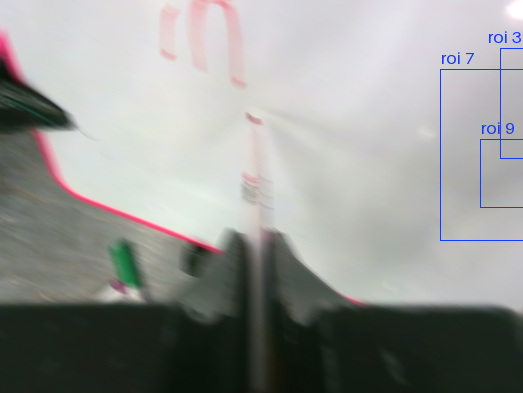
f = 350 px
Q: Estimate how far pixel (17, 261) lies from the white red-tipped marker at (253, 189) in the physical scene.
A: Around 0.303 m.
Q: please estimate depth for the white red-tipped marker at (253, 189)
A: The white red-tipped marker at (253, 189) sits about 0.149 m away.
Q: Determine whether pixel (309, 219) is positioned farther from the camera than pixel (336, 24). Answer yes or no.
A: Yes
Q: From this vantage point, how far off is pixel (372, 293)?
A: It's about 0.268 m away.
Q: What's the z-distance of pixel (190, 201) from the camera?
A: That's 0.266 m.
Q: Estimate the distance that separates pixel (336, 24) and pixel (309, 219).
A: I'd say 0.125 m.
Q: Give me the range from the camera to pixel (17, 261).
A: 0.335 m from the camera.
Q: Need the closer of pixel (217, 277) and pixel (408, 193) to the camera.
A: Pixel (217, 277), I think.
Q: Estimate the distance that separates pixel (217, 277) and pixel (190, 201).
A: It's about 0.179 m.
